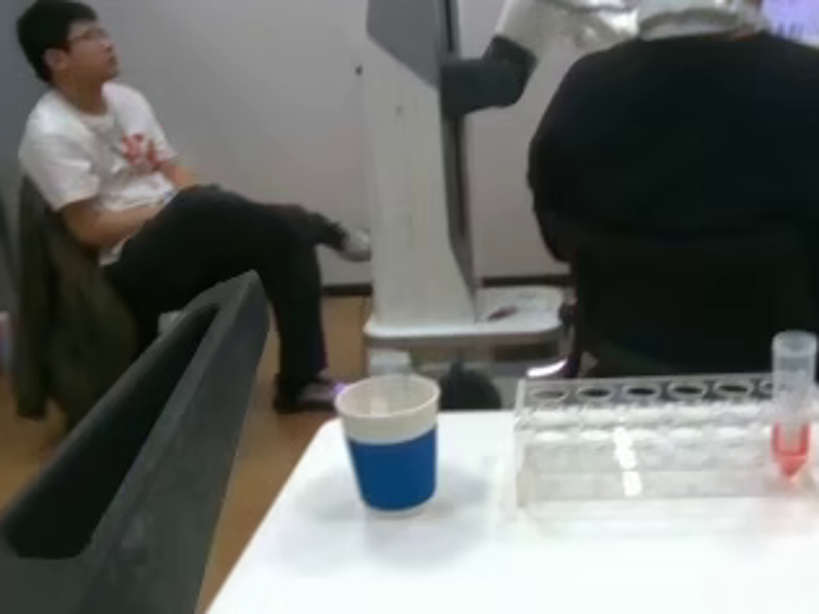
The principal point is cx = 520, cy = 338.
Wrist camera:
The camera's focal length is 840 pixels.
Question: Hey, could you tell me where the emptied test tube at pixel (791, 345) sits relative to the gripper camera? Give me x, y, z in mm, with the axes defined as x forward, y right, z up.
Answer: (611, 197, -5)

Question: Estimate where the blue-and-white paper cup is relative to the camera in 3D, returning x, y, z in mm with axes x forward, y right, z up.
Answer: (656, -103, -52)

